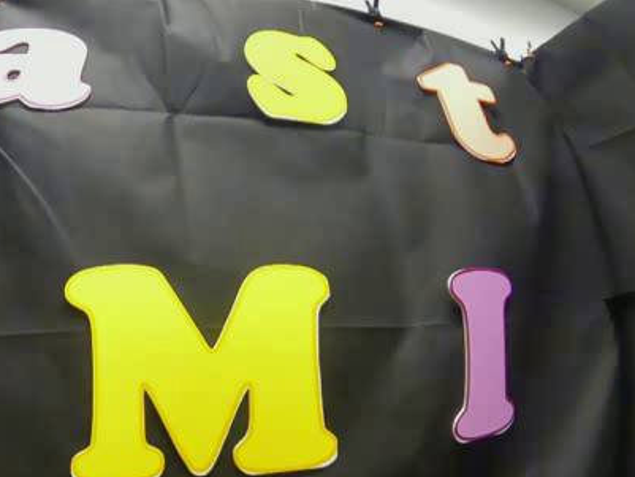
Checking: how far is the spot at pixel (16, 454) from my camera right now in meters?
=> 0.435 m
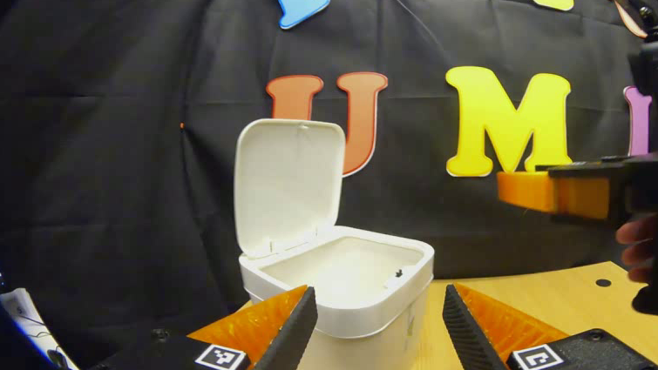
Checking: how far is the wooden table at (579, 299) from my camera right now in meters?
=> 0.416 m
